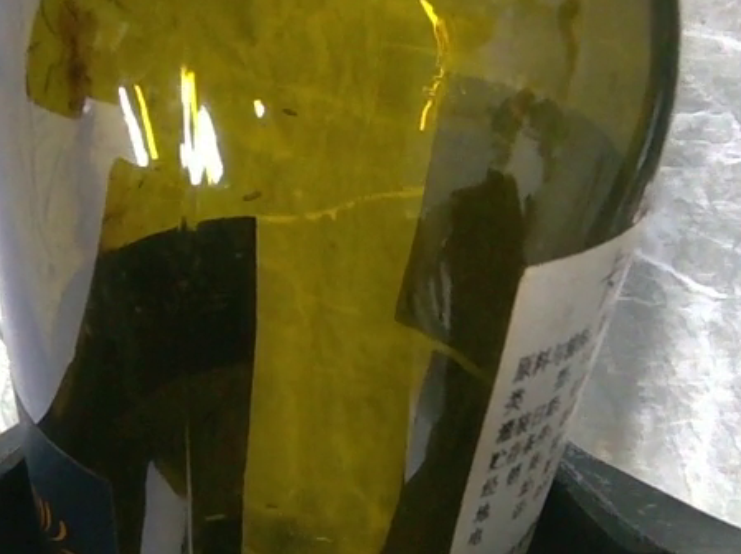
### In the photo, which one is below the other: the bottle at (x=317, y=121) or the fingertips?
the fingertips

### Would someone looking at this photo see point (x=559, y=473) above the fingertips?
no

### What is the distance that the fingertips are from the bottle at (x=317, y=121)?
9.6 cm

